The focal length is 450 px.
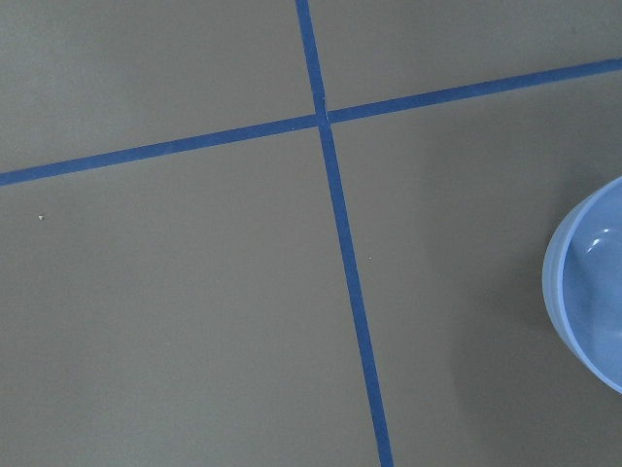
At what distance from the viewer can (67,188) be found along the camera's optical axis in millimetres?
358

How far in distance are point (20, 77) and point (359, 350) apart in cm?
34.6

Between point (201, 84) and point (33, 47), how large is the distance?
0.461ft

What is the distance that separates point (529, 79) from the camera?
35.0cm

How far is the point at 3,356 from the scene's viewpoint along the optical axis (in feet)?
1.172

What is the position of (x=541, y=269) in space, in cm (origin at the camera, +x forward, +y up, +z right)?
(34.6, -2.6, 17.7)

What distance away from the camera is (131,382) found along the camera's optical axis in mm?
354

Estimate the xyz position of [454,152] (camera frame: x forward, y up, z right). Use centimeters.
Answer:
(35.0, 6.5, 11.1)

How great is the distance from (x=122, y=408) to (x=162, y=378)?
39mm

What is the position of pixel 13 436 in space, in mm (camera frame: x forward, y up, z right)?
(356, -160, -237)

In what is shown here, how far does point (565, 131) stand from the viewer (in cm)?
34.8

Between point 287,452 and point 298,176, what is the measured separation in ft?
0.704

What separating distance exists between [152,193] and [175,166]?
0.028m

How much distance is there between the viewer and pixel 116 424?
35.4cm

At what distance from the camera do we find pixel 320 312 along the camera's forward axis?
0.351 meters

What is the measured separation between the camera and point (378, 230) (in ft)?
1.151

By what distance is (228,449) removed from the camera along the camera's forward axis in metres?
0.351

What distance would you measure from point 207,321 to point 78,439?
0.455ft
